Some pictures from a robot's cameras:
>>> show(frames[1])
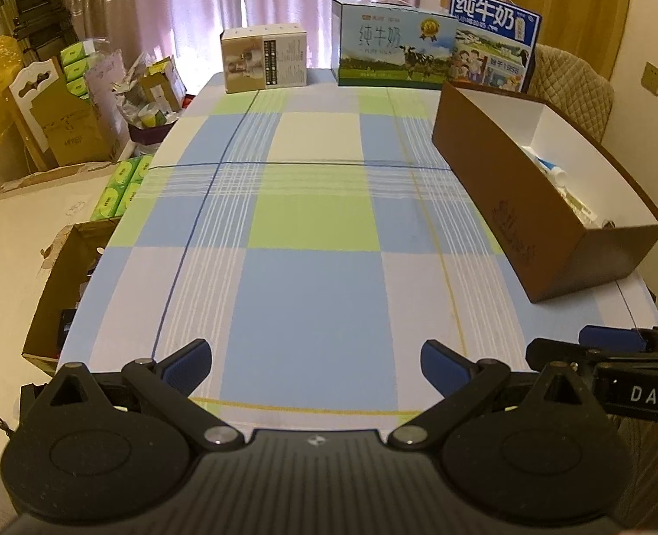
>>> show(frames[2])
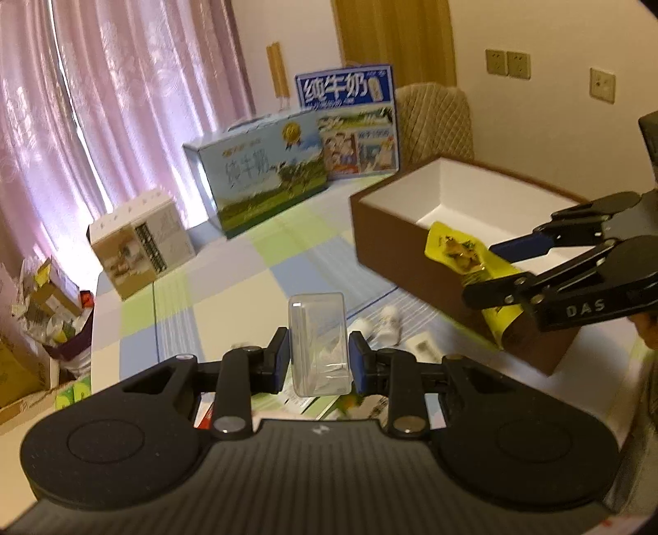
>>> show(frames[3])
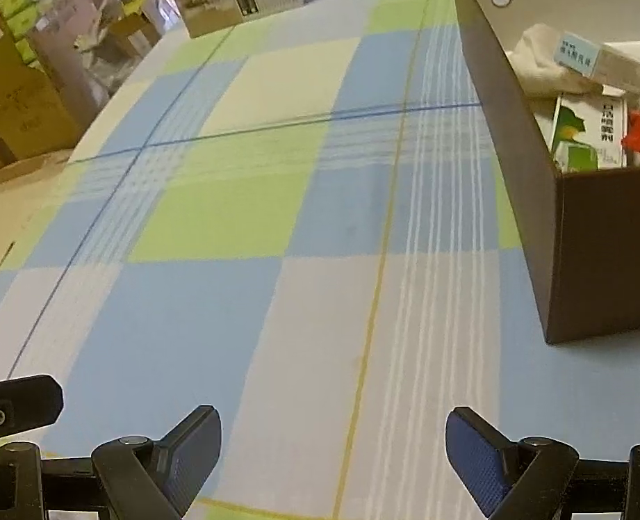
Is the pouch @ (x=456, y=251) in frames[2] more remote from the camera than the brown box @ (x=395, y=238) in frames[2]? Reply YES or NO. NO
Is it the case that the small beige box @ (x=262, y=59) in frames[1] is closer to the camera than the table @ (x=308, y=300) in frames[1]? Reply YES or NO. NO
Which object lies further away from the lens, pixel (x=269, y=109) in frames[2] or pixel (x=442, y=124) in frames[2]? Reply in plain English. Pixel (x=269, y=109) in frames[2] sits farther back.
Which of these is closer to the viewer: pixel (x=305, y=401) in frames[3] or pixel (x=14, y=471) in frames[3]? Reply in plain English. Looks like pixel (x=14, y=471) in frames[3].
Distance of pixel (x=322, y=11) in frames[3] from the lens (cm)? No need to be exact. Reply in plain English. 66 centimeters from the camera.
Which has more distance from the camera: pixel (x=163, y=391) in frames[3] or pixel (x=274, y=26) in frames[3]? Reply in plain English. Pixel (x=274, y=26) in frames[3], I'd say.
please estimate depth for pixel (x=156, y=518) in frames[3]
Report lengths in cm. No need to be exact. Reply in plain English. Estimated at 7 centimeters.
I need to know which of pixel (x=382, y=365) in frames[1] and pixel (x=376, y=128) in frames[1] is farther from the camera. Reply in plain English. Pixel (x=376, y=128) in frames[1] is further away.
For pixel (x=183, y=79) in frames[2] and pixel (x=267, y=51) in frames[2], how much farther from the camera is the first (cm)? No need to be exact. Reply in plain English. Roughly 20 centimeters farther from the camera.
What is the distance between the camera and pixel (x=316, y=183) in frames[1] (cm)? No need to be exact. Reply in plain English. About 42 centimeters.
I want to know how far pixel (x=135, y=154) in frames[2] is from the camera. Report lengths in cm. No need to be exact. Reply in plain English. It's 118 centimeters away.
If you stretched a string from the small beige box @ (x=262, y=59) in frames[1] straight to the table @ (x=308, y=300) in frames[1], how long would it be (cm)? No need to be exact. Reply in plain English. About 55 centimeters, straight-line.
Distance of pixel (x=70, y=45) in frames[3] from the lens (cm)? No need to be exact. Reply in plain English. The depth is 121 centimeters.
